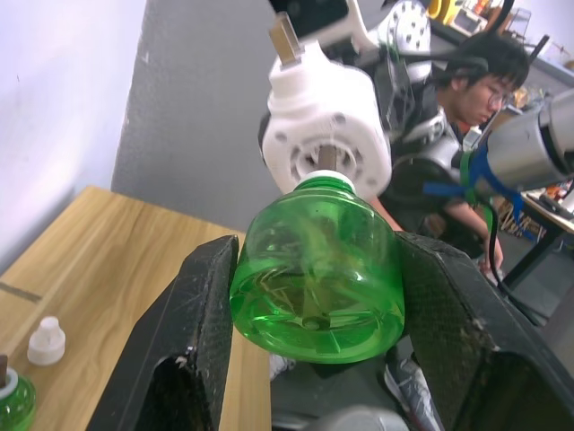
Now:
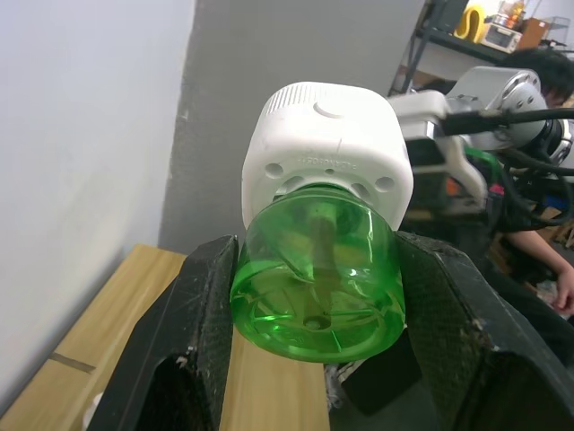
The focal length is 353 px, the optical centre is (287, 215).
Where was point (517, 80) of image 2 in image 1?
moved
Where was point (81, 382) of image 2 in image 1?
[26, 310]
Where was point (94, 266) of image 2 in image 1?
[42, 202]
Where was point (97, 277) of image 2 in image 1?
[44, 215]
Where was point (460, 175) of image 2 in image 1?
moved
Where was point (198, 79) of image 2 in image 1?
[162, 20]
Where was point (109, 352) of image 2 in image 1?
[57, 284]
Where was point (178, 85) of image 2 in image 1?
[141, 24]
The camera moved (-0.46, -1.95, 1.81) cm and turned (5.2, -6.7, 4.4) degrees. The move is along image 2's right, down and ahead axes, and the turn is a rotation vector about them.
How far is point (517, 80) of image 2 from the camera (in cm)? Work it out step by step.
Same point in image 1: it moved, so can't triangulate
Estimated depth ≈ 24.6 cm
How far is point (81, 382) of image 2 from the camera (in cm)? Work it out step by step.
Same point in image 1: (26, 310)
Lens distortion: small
Corrected for the turn = (26, 310) rotated by (-5.2, 6.7, -4.4) degrees = (87, 354)
Disparity in y = 354 - 382 = -28 px
Pixels from centre = 354 - 215 = 139 px
Depth = (focal length × move down - pixels from centre × move ahead) / disparity = (353 × (-1.95) - 139 × 1.81) / (-28) = (-688.35 - 251.59) / (-28) = -939.94 / (-28) = 33.6 cm
